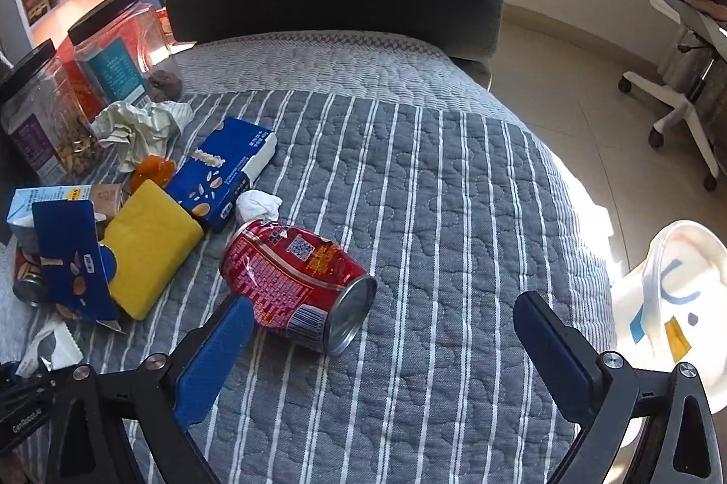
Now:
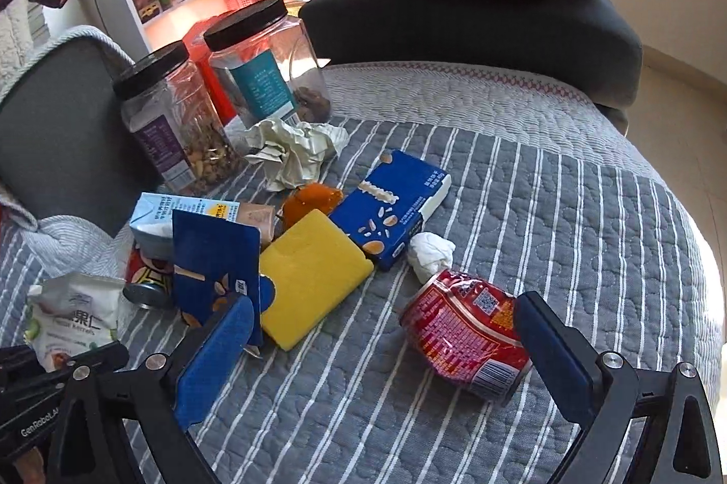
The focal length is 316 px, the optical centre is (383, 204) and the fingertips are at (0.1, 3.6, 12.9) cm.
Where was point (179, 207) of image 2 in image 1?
[44, 198]
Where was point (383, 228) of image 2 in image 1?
[210, 190]
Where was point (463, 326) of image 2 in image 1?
[278, 274]
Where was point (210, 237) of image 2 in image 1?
[59, 219]
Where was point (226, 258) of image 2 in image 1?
[73, 236]
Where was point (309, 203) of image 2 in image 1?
[145, 174]
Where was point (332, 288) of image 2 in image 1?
[166, 252]
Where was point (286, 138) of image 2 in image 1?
[130, 119]
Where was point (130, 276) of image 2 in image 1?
[16, 274]
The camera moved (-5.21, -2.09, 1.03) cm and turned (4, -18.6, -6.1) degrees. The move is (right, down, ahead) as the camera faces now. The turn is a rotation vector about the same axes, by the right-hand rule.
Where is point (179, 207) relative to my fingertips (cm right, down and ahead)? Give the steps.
Same point in image 1: (44, 198)
Lens distortion: too large to triangulate
Estimated depth ≈ 19.8 cm
Right of the camera ≈ -15.2 cm
Down from the camera ≈ 0.2 cm
From the fingertips = (right, down, depth) − fingertips = (-15.2, 0.2, 19.8) − (0.1, 3.6, 12.9) = (-15.3, -3.4, 6.9) cm
Is that point where the fingertips would close? no
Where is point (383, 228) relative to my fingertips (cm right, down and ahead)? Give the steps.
Same point in image 1: (210, 190)
Lens distortion: too large to triangulate
Estimated depth ≈ 21.9 cm
Right of the camera = (x − centre x) × depth / focal length = (383 − 383) × 21.9 / 316 = 0.0 cm
Down from the camera = (y − centre y) × depth / focal length = (228 − 204) × 21.9 / 316 = 1.7 cm
From the fingertips = (right, down, depth) − fingertips = (0.0, 1.7, 21.9) − (0.1, 3.6, 12.9) = (-0.1, -1.9, 9.0) cm
Is that point where the fingertips would close? no
